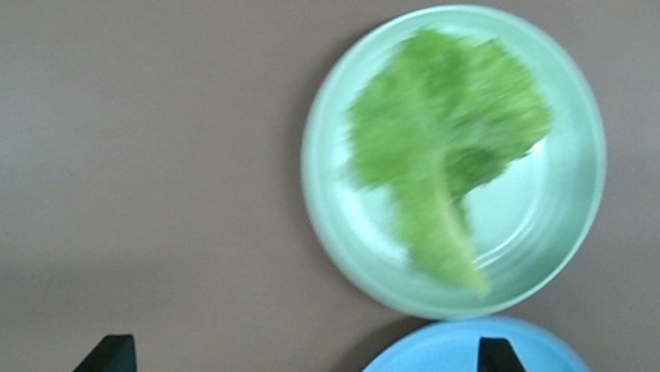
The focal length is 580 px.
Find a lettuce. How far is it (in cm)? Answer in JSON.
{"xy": [445, 136], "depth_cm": 36.9}
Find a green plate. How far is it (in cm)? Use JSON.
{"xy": [557, 196], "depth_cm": 39.9}
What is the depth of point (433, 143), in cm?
36.9
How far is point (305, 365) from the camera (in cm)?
37.8
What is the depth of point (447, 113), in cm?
37.4
